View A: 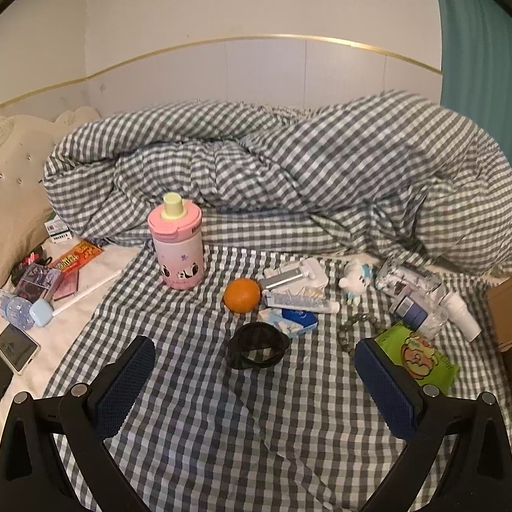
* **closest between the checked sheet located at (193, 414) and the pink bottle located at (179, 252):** The checked sheet
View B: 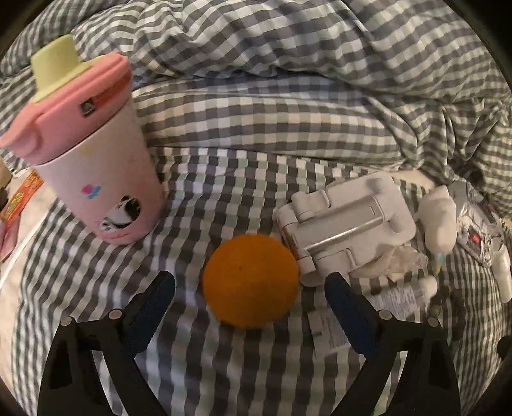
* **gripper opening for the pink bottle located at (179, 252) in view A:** 7.8 centimeters
